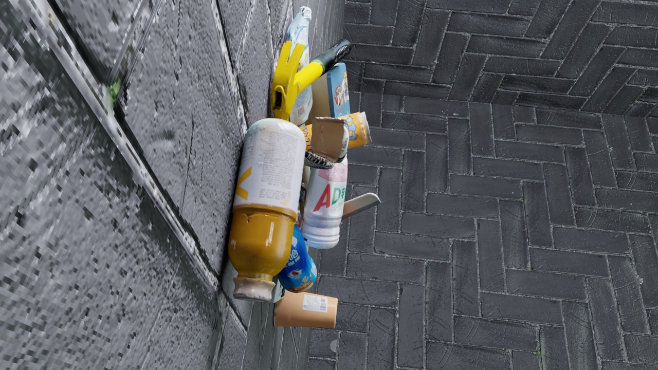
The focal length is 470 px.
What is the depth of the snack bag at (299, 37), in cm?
78.3
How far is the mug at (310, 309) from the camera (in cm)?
95.2
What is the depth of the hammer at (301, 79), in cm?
75.6
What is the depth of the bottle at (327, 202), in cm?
78.8
